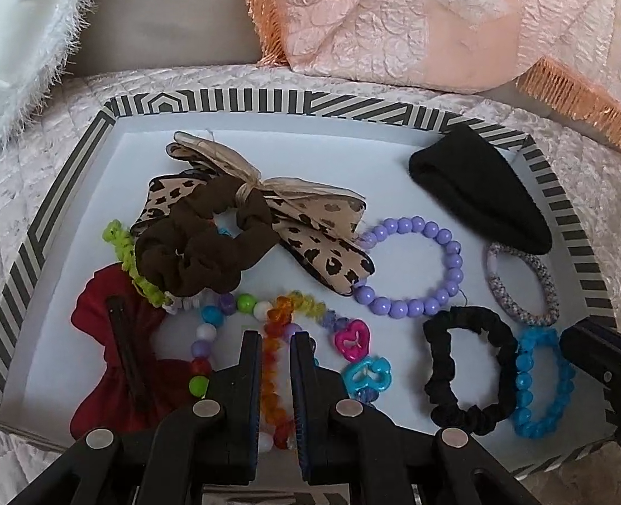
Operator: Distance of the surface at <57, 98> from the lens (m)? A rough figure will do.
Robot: roughly 0.28 m
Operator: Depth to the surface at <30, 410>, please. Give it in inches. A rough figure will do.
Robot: roughly 5 in
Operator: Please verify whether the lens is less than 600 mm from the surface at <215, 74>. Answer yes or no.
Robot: yes
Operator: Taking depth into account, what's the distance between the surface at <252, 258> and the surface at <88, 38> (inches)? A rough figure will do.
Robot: roughly 15 in
